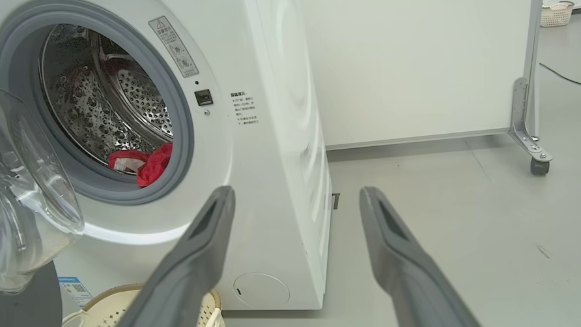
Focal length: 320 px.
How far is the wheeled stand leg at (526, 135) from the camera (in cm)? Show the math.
True span ≈ 25.5 cm
Edges: (513, 92), (539, 175)
Span in pixels = √((539 - 513)² + (175 - 92)²) = 87 px
Distance = focal length · true span / span in pixels = 320 · 25.5 / 87 = 93.8 cm
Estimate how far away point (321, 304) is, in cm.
63.3
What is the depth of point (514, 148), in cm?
103.8
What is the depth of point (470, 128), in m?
1.012
